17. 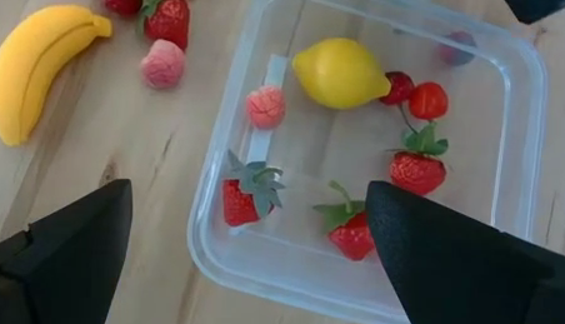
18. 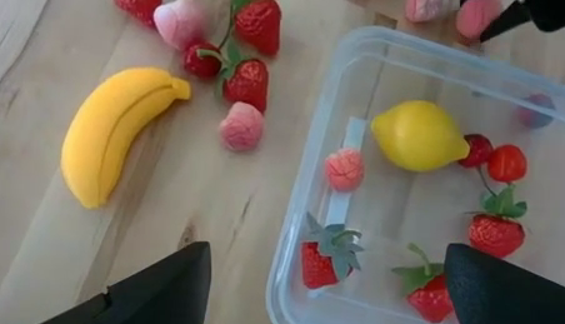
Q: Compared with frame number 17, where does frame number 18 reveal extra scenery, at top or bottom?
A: top
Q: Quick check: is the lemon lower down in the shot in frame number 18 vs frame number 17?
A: yes
